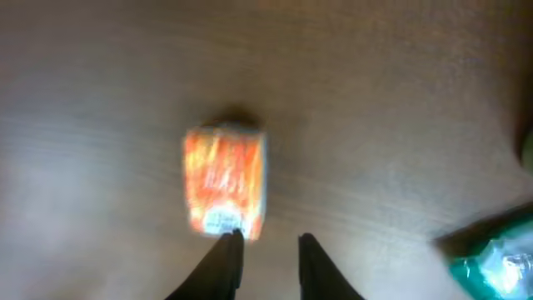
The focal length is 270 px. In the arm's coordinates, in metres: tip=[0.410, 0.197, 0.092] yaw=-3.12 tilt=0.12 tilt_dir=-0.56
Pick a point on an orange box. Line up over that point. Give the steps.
Orange box: at (225, 149)
Spot straight below the gripper: (279, 147)
Gap right in the image ≈ -0.029 m
Gap up in the image ≈ 0.011 m
Image right, in the arm's axes = (cos(yaw), sin(yaw)) = (cos(-3.12), sin(-3.12)) = (-1.000, -0.022)
Image up, in the arm's axes = (-sin(yaw), cos(yaw)) = (0.022, -1.000)
Move = gap right · image right + gap up · image up = -0.029 · (-1.000, -0.022) + 0.011 · (0.022, -1.000) = (0.029, -0.010) m
Goal = tip + move = (0.410, 0.197) + (0.029, -0.010) = (0.439, 0.187) m
Distance to move = √(0.029² + (-0.010)²) = 0.031 m
Lined up before the move (within 0.02 m)? 0.031 ≥ 0.02, so no
